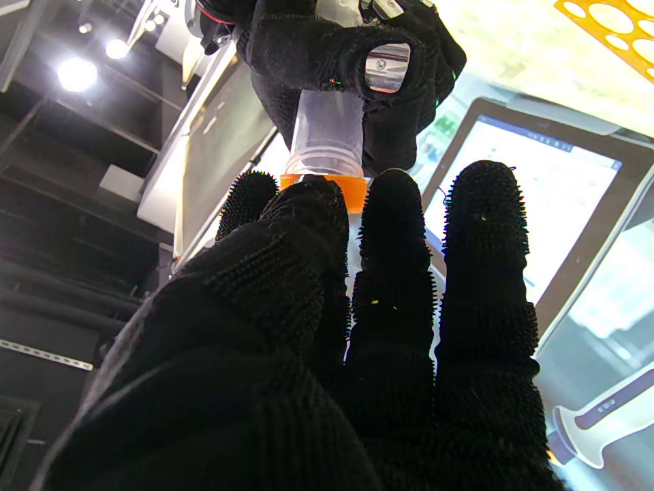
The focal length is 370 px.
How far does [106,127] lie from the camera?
3943 millimetres

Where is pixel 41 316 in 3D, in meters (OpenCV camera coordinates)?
(-1.881, 0.470, 2.286)

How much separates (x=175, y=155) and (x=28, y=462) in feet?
8.522

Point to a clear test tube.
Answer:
(328,132)

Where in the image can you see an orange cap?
(355,193)

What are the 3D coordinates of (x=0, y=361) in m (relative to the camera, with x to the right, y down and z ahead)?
(-1.827, 0.647, 1.911)

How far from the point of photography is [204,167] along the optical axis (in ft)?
6.017

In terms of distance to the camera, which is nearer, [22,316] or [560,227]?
[560,227]

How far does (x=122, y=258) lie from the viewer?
328.5 centimetres

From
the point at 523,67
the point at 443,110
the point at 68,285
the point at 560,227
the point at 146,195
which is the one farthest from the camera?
the point at 146,195

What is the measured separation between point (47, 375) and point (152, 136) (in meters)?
2.923

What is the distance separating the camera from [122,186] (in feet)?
12.743

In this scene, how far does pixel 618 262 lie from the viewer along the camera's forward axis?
23.69 inches

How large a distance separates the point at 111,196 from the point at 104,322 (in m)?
1.791

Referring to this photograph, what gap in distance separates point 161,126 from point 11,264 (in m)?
2.284

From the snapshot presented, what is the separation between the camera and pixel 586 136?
71.4 centimetres

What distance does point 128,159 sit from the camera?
13.365 feet

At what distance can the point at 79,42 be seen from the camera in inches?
150.10

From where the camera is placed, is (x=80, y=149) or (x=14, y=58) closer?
(x=14, y=58)
